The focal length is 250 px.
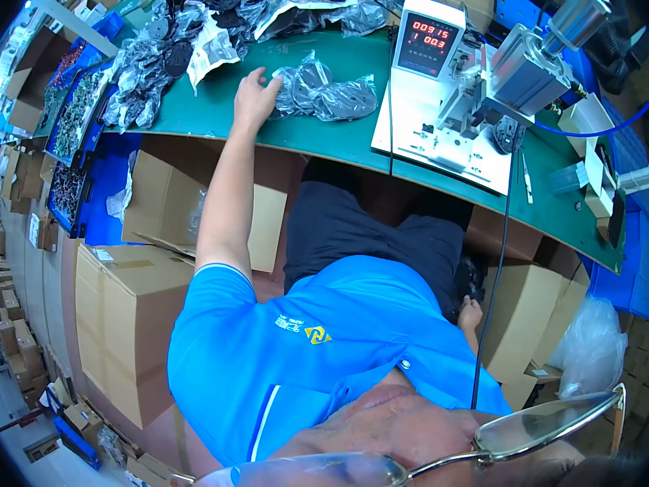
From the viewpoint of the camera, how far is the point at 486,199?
43.5 centimetres

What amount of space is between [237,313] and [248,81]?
410 mm

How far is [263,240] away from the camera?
832mm

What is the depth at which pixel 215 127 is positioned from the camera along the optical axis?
50.1cm

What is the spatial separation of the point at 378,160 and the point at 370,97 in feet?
0.456

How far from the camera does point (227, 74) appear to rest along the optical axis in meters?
0.495

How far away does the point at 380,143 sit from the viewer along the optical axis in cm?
42.9

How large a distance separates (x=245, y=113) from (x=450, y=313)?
664mm

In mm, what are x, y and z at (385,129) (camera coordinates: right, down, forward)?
(114, -214, 423)

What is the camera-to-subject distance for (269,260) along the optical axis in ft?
2.809

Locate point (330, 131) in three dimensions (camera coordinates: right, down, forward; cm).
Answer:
(1.1, -22.2, 46.2)

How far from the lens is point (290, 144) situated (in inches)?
18.67

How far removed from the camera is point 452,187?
0.441 meters

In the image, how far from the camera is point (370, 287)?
1.257 feet

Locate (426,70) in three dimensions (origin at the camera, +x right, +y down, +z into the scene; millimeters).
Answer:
(209, -356, 392)
